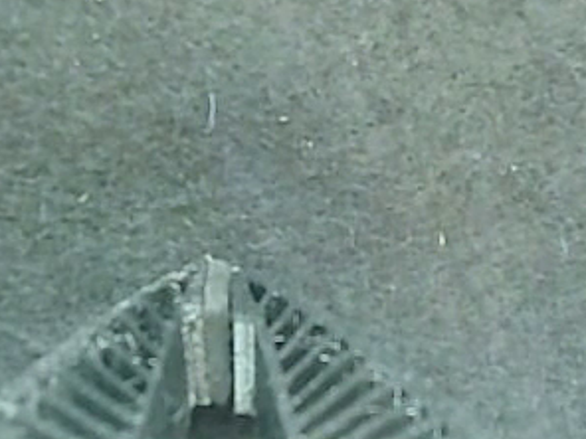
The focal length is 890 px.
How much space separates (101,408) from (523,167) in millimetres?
67

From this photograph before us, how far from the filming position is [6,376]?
12.9 centimetres

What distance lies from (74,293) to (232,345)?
24 millimetres

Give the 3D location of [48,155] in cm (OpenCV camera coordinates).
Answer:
(-3.4, -0.9, 12.4)

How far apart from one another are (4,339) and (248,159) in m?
0.043

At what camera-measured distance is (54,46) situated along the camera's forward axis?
121 mm

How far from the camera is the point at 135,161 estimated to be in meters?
0.125

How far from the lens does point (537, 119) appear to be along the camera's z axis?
0.128 metres

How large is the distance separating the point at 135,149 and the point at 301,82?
25 mm

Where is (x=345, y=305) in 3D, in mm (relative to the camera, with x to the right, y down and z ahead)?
(8, 12, 131)

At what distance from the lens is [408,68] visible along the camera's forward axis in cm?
12.5

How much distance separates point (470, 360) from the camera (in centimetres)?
13.4

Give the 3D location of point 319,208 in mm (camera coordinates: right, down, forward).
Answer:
(4, -2, 127)

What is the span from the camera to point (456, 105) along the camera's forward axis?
0.413ft

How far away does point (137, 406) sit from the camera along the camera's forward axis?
0.347 feet

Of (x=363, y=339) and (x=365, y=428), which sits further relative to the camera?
(x=363, y=339)

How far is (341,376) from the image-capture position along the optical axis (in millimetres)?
111

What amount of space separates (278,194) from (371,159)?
0.046ft

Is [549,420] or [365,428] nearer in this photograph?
[365,428]

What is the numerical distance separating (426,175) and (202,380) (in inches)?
1.67
